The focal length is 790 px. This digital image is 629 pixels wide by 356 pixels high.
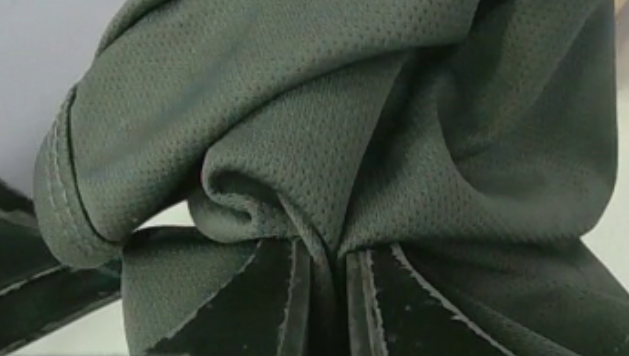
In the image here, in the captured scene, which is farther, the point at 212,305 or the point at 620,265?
the point at 620,265

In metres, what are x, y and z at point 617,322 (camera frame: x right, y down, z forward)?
(0.055, 0.026, 0.141)

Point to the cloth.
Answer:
(376, 90)

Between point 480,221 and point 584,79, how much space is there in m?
0.038

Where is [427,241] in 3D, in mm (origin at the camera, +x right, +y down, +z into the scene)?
(18, 10, 121)

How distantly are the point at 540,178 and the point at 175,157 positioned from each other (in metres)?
0.063

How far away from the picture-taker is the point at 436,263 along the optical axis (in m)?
0.125

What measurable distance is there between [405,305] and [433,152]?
0.035 metres

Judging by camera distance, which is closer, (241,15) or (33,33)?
(241,15)

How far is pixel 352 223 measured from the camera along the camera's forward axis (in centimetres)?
11.6

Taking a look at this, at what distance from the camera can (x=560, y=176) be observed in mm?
141

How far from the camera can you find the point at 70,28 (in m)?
0.773

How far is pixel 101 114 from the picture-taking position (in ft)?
0.457

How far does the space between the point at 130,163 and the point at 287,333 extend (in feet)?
0.185

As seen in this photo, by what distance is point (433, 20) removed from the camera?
0.115 meters

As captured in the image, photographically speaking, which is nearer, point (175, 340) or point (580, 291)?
point (175, 340)

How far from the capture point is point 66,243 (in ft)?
0.478

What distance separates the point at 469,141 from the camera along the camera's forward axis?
0.130m
